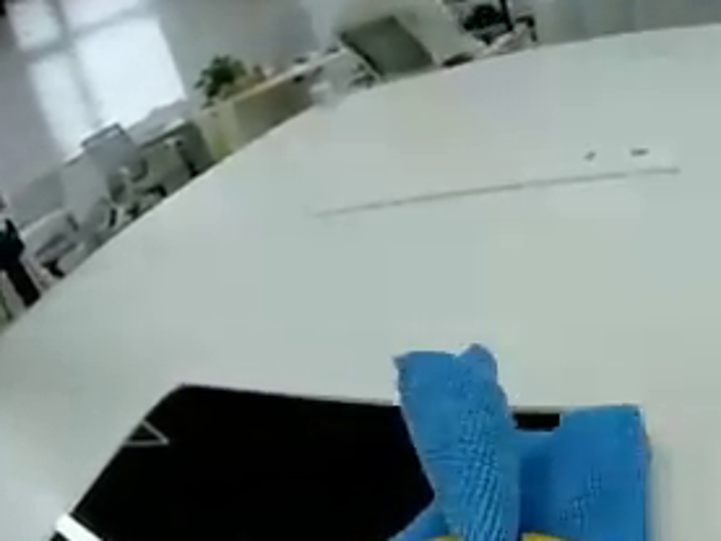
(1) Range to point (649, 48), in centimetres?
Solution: 57.9 cm.
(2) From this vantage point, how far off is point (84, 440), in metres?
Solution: 0.252 m.
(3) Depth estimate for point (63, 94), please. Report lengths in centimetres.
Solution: 386.5 cm.
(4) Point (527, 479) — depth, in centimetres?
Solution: 12.1 cm.
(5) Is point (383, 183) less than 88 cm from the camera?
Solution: Yes.
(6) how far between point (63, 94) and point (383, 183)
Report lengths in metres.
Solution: 4.480 m.
